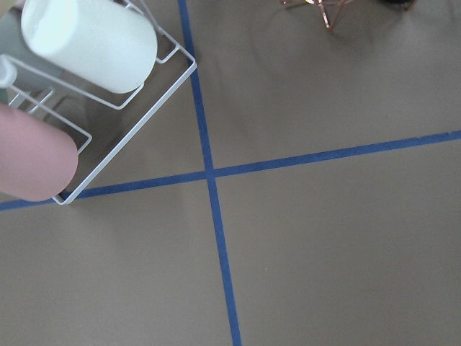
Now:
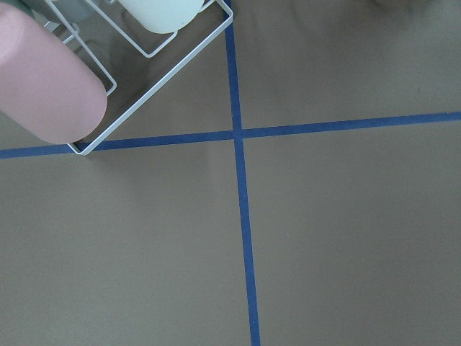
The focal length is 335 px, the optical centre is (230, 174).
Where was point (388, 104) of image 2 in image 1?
[356, 133]
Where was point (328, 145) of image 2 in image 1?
[298, 179]
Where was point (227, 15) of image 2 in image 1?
[191, 61]
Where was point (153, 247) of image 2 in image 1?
[136, 289]
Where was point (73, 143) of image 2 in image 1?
[56, 194]
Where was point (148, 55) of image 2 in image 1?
[118, 107]
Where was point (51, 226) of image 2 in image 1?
[41, 273]
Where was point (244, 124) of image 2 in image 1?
[215, 164]
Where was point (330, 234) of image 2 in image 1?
[308, 267]
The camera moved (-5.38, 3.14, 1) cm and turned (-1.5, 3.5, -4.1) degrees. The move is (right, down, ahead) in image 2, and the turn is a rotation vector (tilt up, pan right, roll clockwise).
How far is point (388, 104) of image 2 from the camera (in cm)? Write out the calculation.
Same point in image 1: (356, 133)
Lens distortion: small
With the camera's turn undone = (356, 133) rotated by (1.5, -3.5, 4.1) degrees = (336, 133)
Shift in x = 336 − 388 = -52 px
Pixels from centre = 336 − 230 = 106 px
Depth = (focal length × move right − pixels from centre × move ahead) / shift = (335 × (-5.38) − 106 × 1) / (-52) = (-1802.3 − 106) / (-52) = -1908.3 / (-52) = 36.7 cm
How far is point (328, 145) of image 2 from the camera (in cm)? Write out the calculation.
Same point in image 1: (298, 179)
Lens distortion: small
With the camera's turn undone = (298, 179) rotated by (1.5, -3.5, 4.1) degrees = (277, 174)
Shift in x = 277 − 328 = -51 px
Pixels from centre = 277 − 230 = 47 px
Depth = (focal length × move right − pixels from centre × move ahead) / shift = (335 × (-5.38) − 47 × 1) / (-51) = (-1802.3 − 47) / (-51) = -1849.3 / (-51) = 36.3 cm
